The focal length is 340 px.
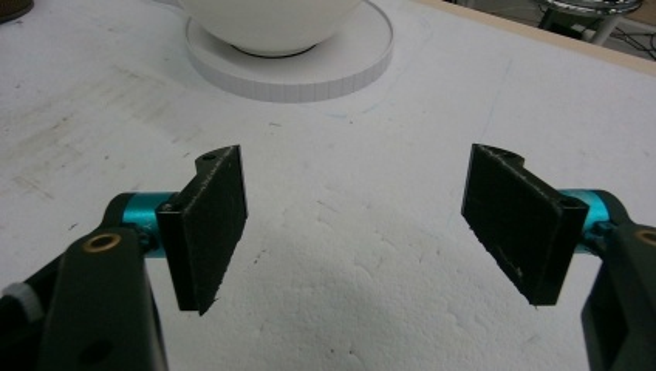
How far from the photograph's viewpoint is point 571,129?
225 millimetres

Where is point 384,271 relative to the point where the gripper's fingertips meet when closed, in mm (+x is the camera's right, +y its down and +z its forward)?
(17, 33, 42)

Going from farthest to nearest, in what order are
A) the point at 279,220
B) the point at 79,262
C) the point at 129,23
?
the point at 129,23, the point at 279,220, the point at 79,262

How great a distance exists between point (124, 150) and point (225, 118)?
6.1cm

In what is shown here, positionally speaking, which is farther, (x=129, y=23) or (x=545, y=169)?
(x=129, y=23)

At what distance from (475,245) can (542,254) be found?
92mm

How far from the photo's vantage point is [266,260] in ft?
0.509

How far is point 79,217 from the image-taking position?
165 millimetres

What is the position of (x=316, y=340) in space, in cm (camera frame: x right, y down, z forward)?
(-0.4, 6.3, 13.5)

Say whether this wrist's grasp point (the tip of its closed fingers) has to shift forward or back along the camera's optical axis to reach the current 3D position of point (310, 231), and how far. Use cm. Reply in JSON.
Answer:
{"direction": "forward", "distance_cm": 5.3}

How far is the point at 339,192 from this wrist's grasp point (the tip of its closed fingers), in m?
0.069

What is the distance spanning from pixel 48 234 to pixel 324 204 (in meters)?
0.132

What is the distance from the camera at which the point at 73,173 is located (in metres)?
0.181

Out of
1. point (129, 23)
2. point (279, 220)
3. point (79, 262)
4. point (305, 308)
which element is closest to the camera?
point (79, 262)

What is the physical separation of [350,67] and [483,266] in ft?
0.510

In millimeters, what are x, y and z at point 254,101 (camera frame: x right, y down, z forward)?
(-49, -57, 227)

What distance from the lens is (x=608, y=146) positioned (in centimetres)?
21.6

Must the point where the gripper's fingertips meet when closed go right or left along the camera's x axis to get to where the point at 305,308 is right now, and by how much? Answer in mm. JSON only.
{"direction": "left", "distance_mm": 18}

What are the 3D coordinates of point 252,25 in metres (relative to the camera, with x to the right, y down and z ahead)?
(-0.044, -0.095, 0.200)

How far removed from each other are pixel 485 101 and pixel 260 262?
0.192m

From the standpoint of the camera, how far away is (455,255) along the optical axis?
161 mm

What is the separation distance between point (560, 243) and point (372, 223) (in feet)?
0.332

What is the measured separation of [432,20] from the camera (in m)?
0.313

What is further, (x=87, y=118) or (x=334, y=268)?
(x=87, y=118)

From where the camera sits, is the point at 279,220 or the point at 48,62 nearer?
the point at 279,220

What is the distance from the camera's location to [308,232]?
16.5cm

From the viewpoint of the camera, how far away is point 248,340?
0.133 metres
